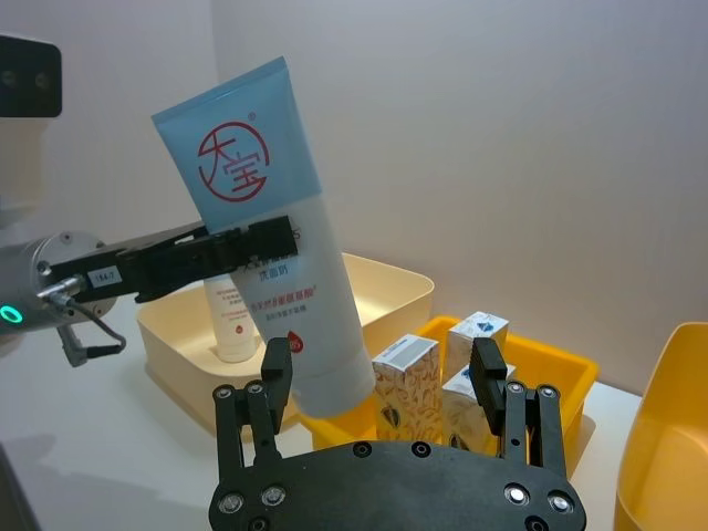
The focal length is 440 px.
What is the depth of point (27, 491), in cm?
37.3
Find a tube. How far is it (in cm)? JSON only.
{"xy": [235, 138], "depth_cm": 19.8}
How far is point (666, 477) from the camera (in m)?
0.378
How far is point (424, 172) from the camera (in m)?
0.599
